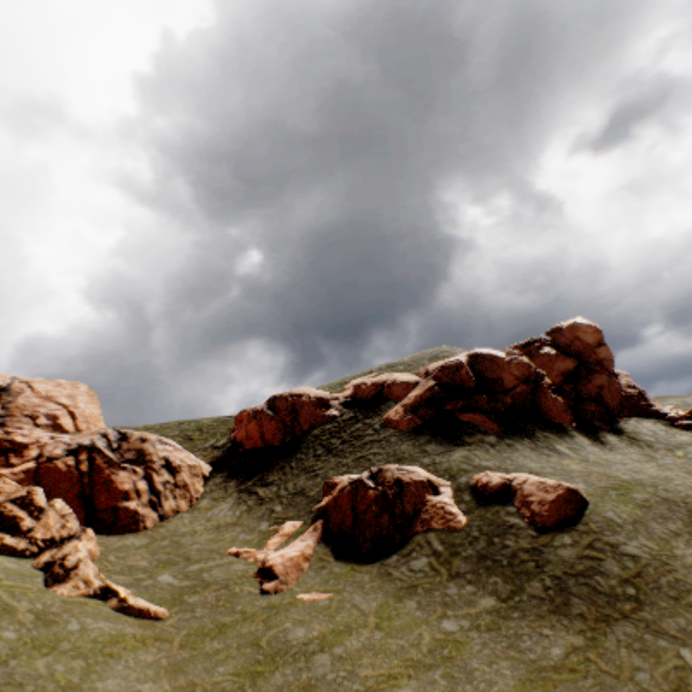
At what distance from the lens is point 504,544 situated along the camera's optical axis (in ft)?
72.1

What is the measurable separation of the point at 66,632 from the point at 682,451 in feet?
115

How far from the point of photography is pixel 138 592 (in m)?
21.7

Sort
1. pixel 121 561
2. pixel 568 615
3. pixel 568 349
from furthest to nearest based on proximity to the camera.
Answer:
pixel 568 349 → pixel 121 561 → pixel 568 615

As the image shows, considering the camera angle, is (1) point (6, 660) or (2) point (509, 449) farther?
(2) point (509, 449)

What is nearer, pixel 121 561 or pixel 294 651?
pixel 294 651

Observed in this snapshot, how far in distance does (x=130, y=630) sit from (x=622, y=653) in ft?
53.9

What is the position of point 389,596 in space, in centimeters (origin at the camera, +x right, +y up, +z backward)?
(171, -999, -2060)

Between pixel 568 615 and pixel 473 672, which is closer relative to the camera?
pixel 473 672

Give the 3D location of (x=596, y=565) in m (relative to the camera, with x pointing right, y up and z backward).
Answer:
(9.51, -8.42, -19.87)

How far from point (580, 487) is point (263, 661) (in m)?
16.3

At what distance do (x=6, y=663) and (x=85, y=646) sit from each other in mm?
2320

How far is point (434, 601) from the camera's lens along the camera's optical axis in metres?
20.0

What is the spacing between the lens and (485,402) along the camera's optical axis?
107 ft

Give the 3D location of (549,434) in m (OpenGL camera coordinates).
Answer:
(12.16, -5.48, -32.35)

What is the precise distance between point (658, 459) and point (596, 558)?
49.3 feet

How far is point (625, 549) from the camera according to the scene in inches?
800

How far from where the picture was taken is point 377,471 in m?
27.4

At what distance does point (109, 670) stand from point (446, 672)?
10562 mm

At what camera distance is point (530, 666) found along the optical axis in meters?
16.0

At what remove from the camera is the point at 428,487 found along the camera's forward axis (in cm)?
2613

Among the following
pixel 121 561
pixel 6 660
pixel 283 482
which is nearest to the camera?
pixel 6 660

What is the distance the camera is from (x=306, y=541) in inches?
1001
